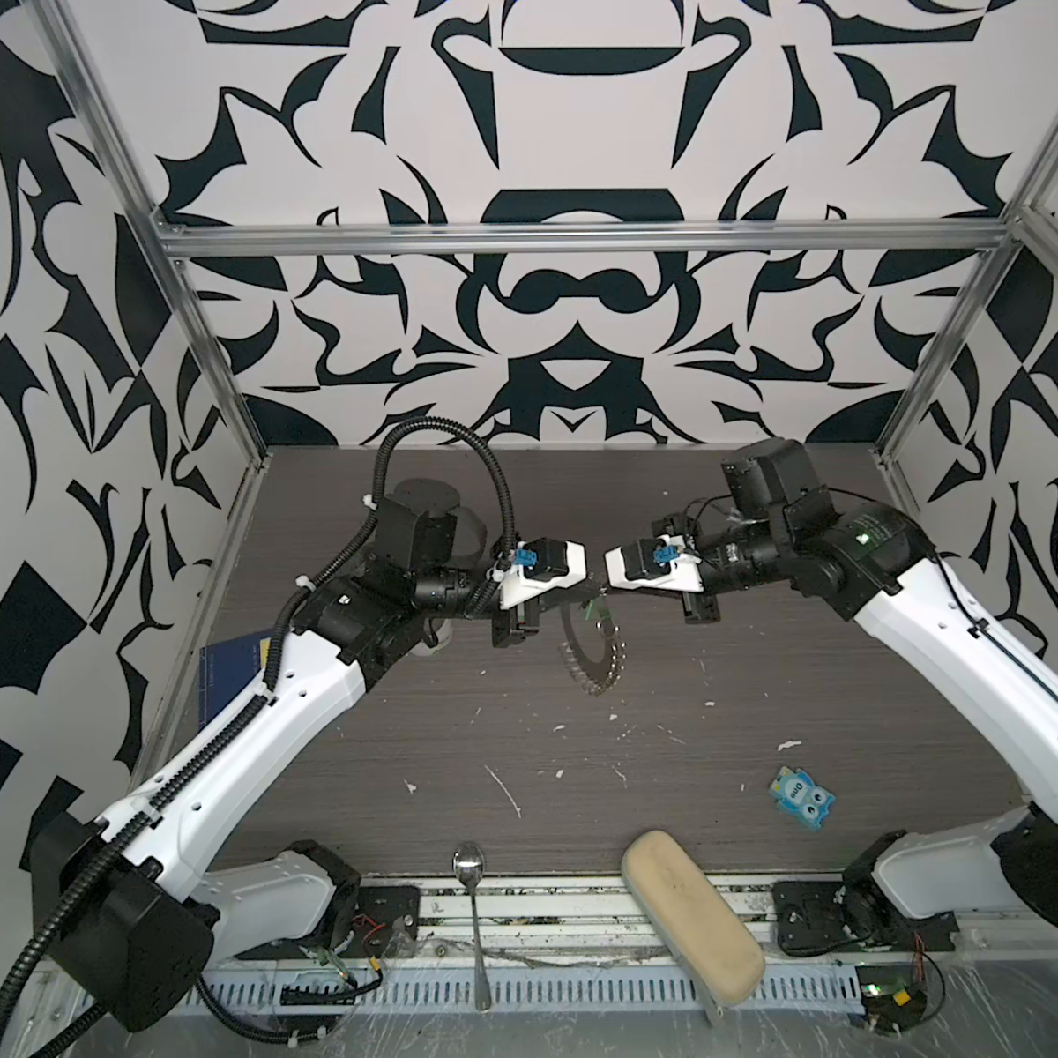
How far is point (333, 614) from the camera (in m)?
0.524
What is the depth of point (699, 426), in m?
1.245
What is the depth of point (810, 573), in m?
0.506
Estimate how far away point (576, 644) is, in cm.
78.2
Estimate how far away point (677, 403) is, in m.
1.202
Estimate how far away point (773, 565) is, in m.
0.571
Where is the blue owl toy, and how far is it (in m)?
(796, 790), 0.833 m
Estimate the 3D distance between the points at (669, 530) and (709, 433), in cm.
69.4
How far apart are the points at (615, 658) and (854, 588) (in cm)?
25.9
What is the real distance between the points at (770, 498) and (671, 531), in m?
0.098
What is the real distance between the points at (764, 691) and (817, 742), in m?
0.091
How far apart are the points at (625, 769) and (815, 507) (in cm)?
47.8
